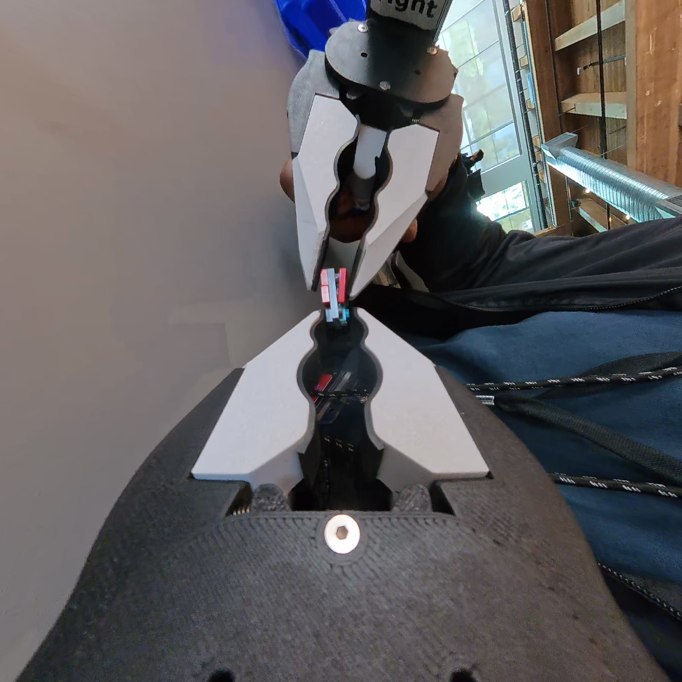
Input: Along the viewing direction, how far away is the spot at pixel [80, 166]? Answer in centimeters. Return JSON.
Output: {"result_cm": 11.8}
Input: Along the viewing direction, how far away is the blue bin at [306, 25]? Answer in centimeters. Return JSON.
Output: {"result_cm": 31.6}
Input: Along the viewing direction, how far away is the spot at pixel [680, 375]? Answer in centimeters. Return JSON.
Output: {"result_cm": 16.9}
